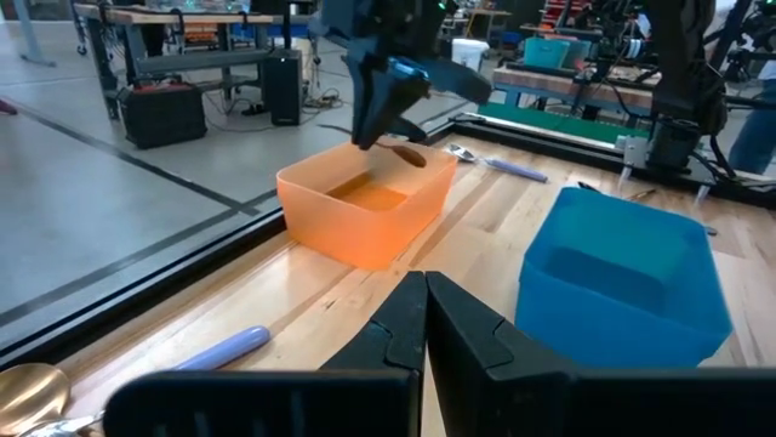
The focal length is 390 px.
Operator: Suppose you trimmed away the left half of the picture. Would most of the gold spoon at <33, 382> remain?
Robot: No
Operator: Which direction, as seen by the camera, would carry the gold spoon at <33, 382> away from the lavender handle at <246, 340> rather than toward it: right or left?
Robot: Left
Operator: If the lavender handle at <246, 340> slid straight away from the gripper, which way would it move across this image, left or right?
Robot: Left
